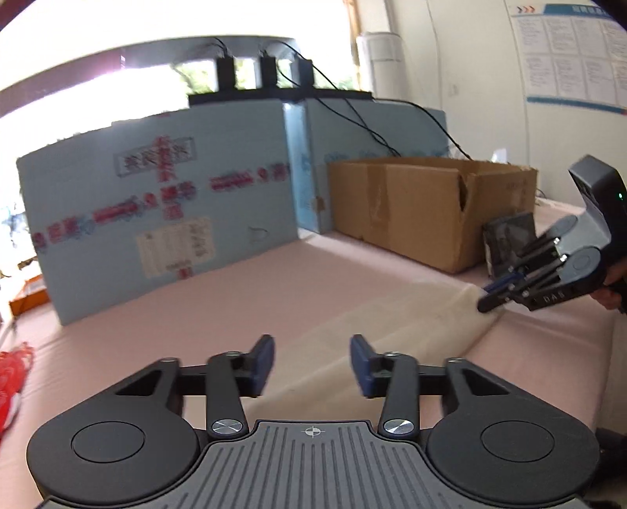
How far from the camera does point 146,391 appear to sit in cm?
7.6

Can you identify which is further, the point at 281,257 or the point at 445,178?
the point at 281,257

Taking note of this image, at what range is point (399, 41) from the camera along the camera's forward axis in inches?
63.72

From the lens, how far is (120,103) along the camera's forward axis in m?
2.24

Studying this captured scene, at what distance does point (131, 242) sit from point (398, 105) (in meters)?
0.64

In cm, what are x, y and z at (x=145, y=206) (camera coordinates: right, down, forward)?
(-26.0, -9.8, 38.9)

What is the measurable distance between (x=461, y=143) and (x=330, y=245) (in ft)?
6.62

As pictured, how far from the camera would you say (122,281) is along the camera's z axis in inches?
15.37

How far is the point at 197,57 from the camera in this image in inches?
100.45

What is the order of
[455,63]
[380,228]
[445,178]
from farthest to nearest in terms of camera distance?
[455,63], [380,228], [445,178]

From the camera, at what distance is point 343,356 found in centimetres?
24.2

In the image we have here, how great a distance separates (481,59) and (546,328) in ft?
7.43

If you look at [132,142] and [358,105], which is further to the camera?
[358,105]

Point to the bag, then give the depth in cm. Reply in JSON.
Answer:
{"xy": [392, 333], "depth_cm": 26.3}

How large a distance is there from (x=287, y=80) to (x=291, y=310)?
460 millimetres

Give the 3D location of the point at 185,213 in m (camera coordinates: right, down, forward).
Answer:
(-0.207, -0.091, 0.431)

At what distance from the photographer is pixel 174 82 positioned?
2.53m

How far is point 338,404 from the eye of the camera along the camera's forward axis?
0.620ft
